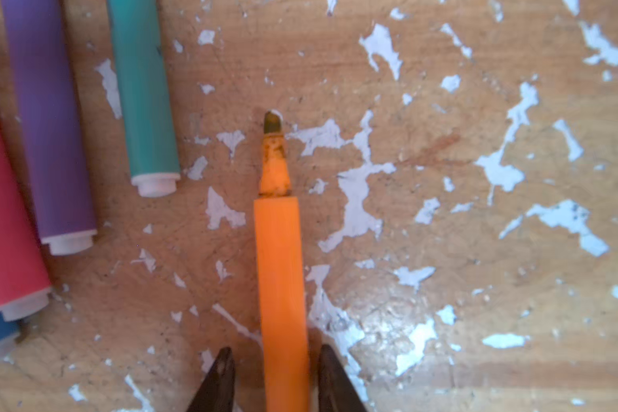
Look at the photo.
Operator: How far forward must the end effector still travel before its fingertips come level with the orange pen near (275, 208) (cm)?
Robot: 1.1 cm.
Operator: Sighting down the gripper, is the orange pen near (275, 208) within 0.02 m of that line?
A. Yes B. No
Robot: B. No
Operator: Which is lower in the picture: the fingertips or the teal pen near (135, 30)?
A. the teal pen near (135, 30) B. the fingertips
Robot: B. the fingertips
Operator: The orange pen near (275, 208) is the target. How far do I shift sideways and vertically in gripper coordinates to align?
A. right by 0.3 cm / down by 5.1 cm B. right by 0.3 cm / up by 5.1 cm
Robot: B. right by 0.3 cm / up by 5.1 cm
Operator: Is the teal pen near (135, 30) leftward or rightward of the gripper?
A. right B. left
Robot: B. left
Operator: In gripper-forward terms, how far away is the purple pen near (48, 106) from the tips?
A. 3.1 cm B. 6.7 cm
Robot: A. 3.1 cm
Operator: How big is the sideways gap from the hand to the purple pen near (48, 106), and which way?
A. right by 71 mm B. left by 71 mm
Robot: B. left by 71 mm
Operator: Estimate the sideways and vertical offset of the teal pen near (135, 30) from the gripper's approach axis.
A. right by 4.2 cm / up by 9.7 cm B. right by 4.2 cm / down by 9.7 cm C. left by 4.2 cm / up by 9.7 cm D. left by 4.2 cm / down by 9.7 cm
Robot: C. left by 4.2 cm / up by 9.7 cm
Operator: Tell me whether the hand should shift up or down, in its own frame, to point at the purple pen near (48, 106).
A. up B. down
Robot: A. up
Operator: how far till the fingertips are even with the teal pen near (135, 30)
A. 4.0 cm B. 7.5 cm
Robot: A. 4.0 cm
